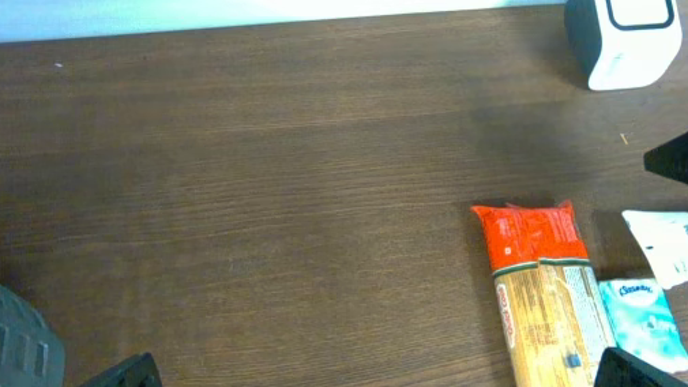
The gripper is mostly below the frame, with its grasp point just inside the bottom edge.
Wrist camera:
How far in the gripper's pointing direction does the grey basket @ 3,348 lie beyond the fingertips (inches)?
4.8 in
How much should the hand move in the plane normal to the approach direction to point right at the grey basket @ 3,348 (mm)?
216 mm to the left, 105 mm down
